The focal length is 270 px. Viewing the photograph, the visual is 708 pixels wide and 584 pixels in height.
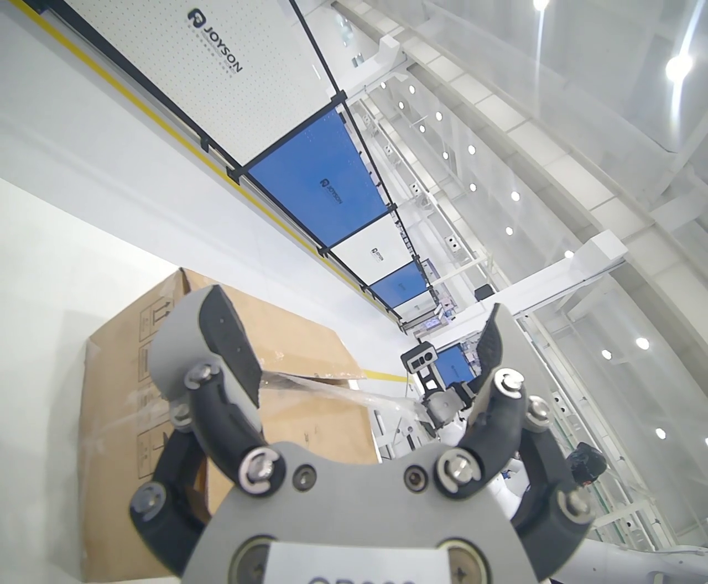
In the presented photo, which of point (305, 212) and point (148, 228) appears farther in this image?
point (305, 212)

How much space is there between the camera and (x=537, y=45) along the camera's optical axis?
392.6cm

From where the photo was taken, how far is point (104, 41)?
1.31m

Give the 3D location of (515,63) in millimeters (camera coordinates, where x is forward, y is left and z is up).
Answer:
(4436, -2766, 4124)

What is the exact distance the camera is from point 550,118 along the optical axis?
175.54 inches

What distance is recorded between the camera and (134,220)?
1.17 metres

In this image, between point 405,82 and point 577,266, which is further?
point 405,82

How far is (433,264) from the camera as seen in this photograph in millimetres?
6454

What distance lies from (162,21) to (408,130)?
21.850 feet

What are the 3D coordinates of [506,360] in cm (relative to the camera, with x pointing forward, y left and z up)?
(8.9, -5.0, -2.3)

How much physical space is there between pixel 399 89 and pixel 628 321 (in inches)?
290.49

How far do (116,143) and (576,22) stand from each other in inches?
223.31

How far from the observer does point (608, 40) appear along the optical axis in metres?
3.01

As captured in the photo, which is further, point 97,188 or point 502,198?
point 502,198

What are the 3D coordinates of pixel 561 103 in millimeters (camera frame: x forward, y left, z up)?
(4131, -3360, 3174)

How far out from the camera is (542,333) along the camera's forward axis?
246.43 inches

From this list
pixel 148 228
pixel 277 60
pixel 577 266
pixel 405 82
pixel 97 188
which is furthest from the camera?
pixel 405 82

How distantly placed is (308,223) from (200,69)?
163.9 centimetres

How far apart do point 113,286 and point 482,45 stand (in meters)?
7.04

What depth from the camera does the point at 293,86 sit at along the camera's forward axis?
187.6cm

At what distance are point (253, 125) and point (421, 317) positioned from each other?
5.09 meters

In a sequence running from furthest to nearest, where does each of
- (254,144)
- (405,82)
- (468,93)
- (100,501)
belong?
1. (405,82)
2. (468,93)
3. (254,144)
4. (100,501)

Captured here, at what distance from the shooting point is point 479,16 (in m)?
4.49
